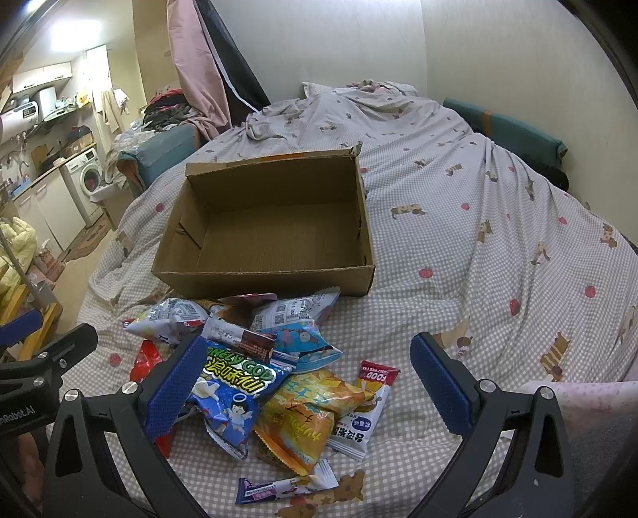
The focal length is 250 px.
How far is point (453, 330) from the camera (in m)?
0.252
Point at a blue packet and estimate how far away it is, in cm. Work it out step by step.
Location: (291, 320)
Edges: (292, 298), (310, 370)
Span in pixels = √((310 - 292)² + (370 - 298)²) = 74 px
Actual span ≈ 7.4 cm
Depth = focal length · actual span / span in pixels = 250 · 7.4 / 74 = 25.0 cm
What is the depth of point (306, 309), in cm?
23.5
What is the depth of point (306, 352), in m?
0.218
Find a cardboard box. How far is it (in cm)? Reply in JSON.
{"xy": [282, 225], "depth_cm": 40.8}
